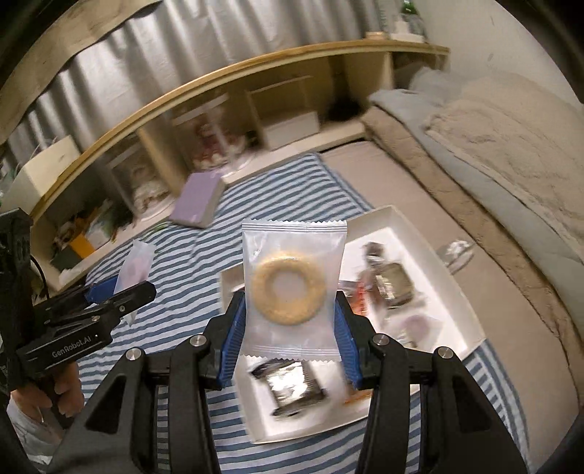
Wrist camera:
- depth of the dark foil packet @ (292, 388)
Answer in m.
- 0.228 m
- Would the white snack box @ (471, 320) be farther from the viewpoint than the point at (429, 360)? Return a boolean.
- True
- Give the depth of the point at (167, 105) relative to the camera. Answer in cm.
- 38.6 cm
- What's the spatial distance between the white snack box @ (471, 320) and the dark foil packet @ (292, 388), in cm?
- 24.6 cm
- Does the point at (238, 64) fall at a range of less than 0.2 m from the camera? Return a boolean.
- False
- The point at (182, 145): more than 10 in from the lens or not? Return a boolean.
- True
